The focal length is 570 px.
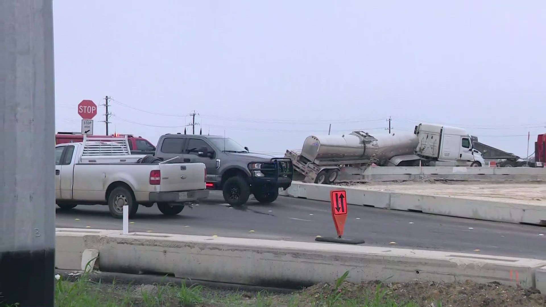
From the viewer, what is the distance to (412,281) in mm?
5625

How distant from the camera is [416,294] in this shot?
5.35 m

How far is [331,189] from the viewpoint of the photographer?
18234mm

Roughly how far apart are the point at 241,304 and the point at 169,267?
5.00 ft

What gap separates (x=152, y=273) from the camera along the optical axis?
672 cm

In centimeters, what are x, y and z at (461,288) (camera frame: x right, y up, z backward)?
(175, -125, -527)

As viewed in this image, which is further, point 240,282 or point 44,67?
point 240,282

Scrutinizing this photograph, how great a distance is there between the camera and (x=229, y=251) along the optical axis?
253 inches

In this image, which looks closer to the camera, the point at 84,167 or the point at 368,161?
the point at 84,167

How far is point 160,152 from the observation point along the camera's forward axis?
16938mm

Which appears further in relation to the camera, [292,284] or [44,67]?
[292,284]

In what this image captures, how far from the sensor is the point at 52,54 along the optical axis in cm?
426

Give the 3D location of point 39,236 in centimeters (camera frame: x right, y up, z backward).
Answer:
(-174, -62, -424)

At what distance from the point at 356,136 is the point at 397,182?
3.14m

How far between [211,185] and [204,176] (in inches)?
102

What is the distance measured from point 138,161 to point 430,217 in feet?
24.9

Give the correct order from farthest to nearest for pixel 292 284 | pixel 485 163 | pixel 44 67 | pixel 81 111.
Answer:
pixel 485 163, pixel 81 111, pixel 292 284, pixel 44 67

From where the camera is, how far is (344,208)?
9.26m

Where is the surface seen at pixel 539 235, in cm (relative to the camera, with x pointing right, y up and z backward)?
(554, -170, -1181)

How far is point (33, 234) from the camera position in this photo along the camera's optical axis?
421 cm

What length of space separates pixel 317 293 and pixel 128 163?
824 centimetres

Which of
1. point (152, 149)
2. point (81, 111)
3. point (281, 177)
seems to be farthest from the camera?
point (152, 149)

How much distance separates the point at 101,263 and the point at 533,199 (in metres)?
17.2
